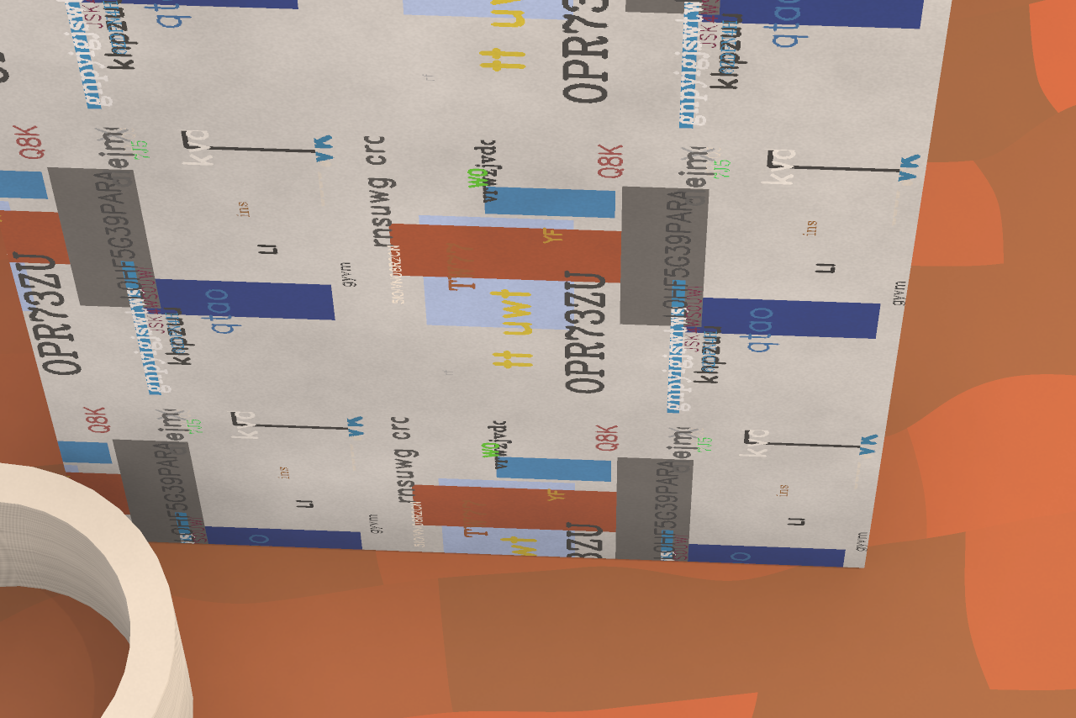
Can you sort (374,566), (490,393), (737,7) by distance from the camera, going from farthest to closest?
(374,566), (490,393), (737,7)

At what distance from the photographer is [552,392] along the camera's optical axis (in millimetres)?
860

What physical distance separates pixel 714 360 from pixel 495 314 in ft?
0.18

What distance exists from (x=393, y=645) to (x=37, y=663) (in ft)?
0.30

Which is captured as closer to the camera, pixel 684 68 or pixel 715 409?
pixel 684 68

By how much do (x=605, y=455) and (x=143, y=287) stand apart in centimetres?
12.9

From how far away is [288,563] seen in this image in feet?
3.07

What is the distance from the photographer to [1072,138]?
99.9 centimetres

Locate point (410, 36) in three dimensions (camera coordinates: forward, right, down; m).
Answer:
(0.732, -0.026, -0.065)

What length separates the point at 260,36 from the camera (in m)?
0.73

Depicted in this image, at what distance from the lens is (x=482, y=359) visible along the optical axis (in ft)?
2.78

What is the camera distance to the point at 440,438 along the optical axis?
2.895 ft

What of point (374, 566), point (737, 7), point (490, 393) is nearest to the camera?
point (737, 7)

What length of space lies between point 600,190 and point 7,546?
21.7 centimetres

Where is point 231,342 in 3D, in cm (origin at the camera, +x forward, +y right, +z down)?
(84.6, -7.2, -0.4)

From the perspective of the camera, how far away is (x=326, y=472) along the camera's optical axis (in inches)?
35.48

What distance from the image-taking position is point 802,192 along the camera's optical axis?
0.78m

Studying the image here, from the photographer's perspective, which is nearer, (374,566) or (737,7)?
(737,7)

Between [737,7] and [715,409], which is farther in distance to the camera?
[715,409]

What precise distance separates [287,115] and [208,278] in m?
0.07

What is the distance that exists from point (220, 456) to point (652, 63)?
0.21m

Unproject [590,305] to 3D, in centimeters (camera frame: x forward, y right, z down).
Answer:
(82.3, 1.2, -1.2)

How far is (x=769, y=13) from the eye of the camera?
0.72 meters
